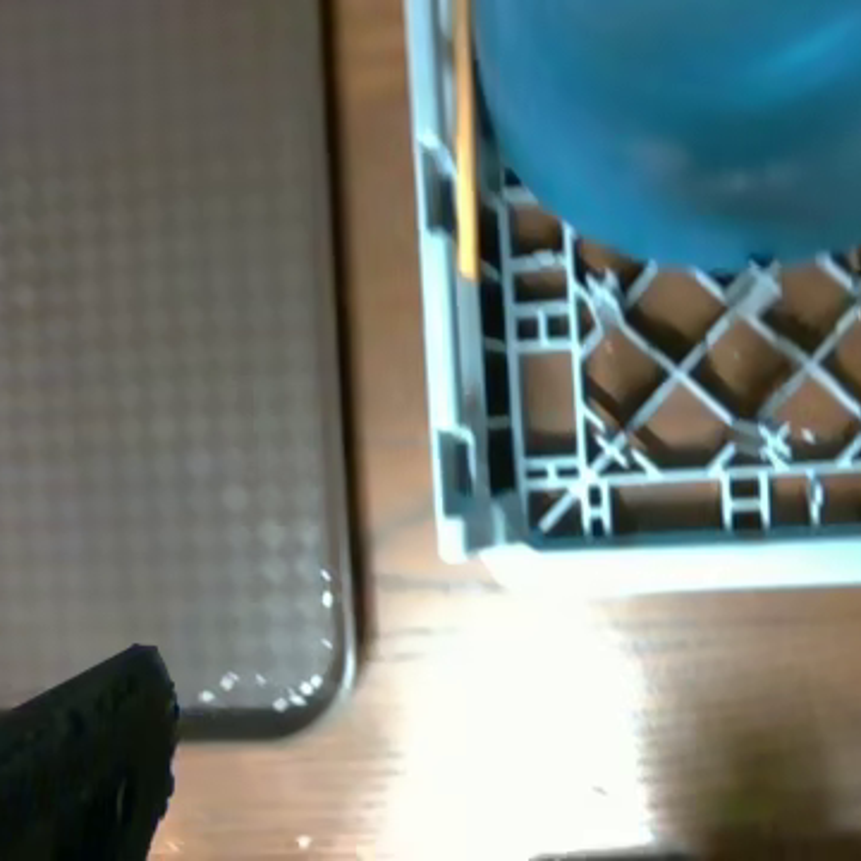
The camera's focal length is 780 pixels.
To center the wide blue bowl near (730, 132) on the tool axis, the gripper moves 5.7cm right and 5.5cm up.
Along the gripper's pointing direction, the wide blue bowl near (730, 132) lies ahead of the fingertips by 18.0cm.
